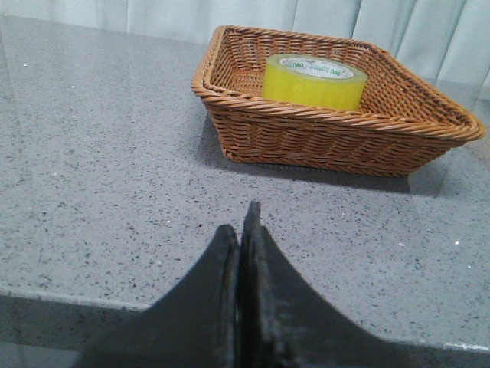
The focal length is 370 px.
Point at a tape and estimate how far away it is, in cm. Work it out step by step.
Pixel: (305, 80)
Edges: (265, 73), (362, 89)
Apparent size = sqrt((362 - 265)^2 + (89 - 73)^2) = 98 px
Physical size ≈ 10.3 cm
Distance from the camera = focal length * physical size / apparent size = 370 * 10.3 / 98 = 38.9 cm
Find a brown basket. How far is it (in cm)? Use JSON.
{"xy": [407, 124], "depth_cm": 28.3}
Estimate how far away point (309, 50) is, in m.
0.580
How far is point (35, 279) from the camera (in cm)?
19.5
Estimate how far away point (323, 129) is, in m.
0.292
